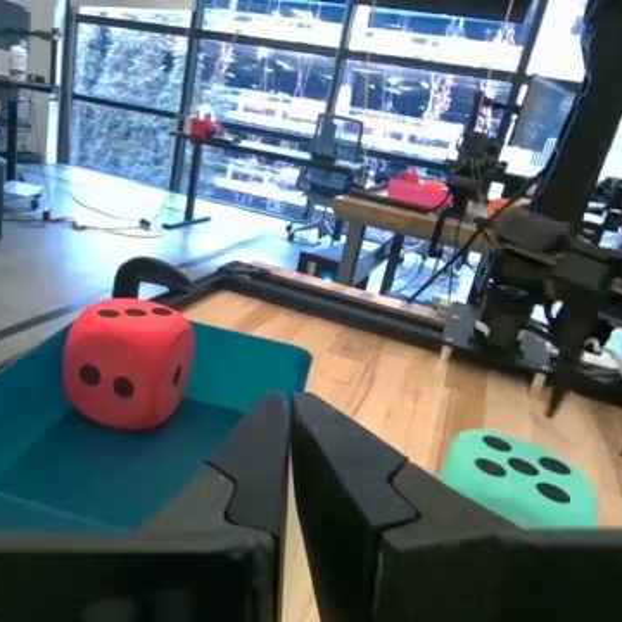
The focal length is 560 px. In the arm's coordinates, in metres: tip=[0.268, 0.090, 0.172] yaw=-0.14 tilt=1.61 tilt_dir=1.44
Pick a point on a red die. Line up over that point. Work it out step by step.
Red die: pixel (130, 361)
Where the gripper would land: below the picture
Error right in the picture ≈ -0.071 m
Error up in the picture ≈ 0.271 m
Picture right, in the arm's axes = (cos(yaw), sin(yaw)) = (cos(-0.14), sin(-0.14)) = (0.990, -0.140)
Picture up, in the arm's axes = (-sin(yaw), cos(yaw)) = (0.140, 0.990)
Move = error right * picture right + error up * picture up = -0.071 * (0.990, -0.140) + 0.271 * (0.140, 0.990) = (-0.032, 0.278) m
Target = tip + move = (0.268, 0.090) + (-0.032, 0.278) = (0.236, 0.368) m
Distance to move = sqrt((-0.032)^2 + 0.278^2) = 0.280 m
Lined up to begin with (within 0.02 m)? 0.280 >= 0.02, so no
